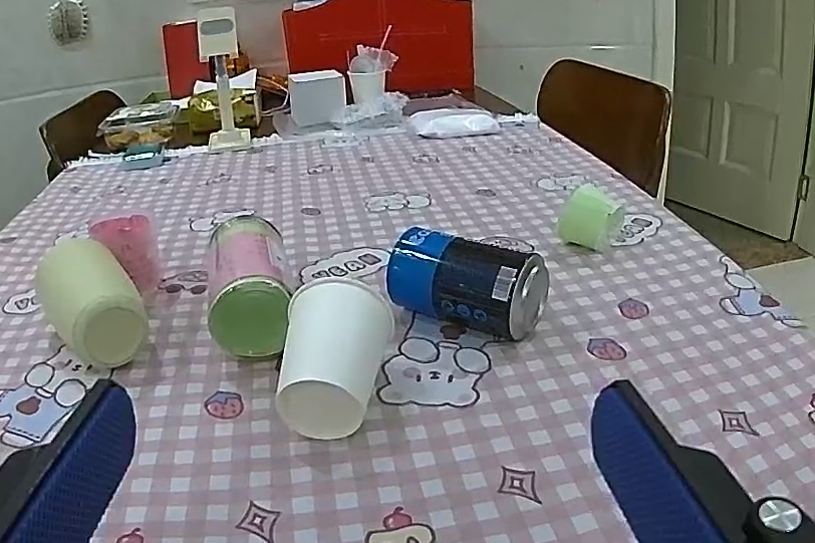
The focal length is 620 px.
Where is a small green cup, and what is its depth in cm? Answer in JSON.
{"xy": [589, 219], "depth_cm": 55.7}
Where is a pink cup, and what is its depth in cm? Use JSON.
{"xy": [131, 241], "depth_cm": 53.5}
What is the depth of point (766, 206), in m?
2.139
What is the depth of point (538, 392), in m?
0.390
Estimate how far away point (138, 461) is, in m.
0.348
